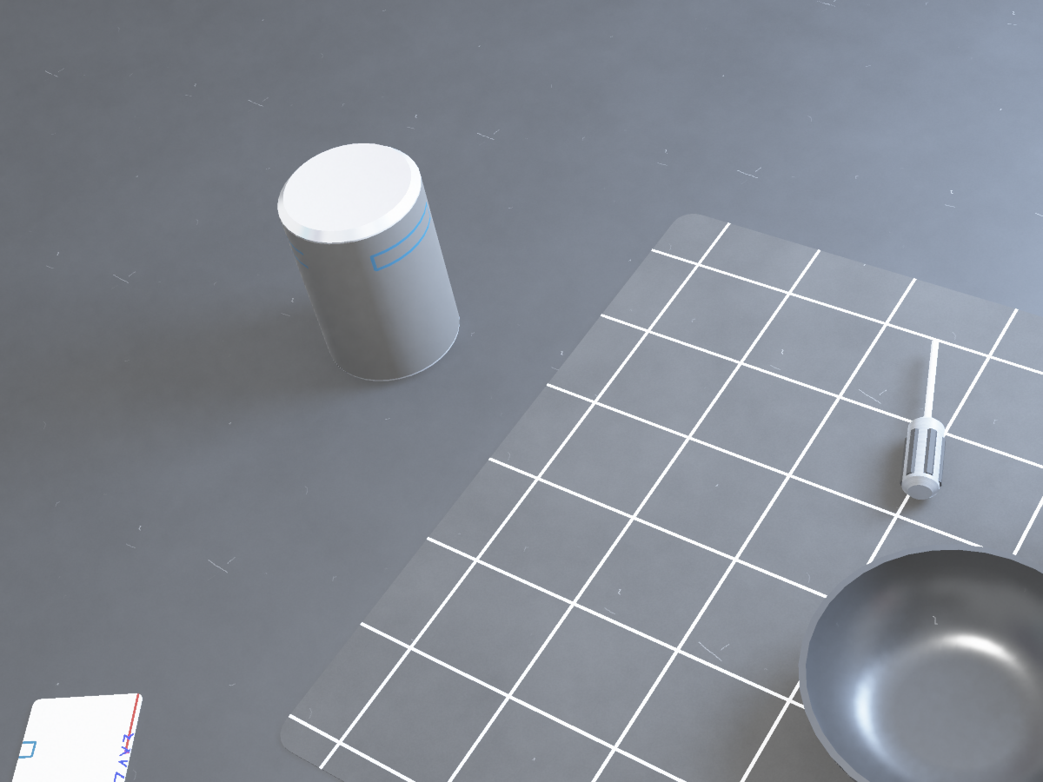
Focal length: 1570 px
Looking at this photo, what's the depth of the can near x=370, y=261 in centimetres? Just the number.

77.8

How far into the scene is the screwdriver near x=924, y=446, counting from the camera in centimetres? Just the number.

73.7

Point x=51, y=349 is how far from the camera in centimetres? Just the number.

90.7

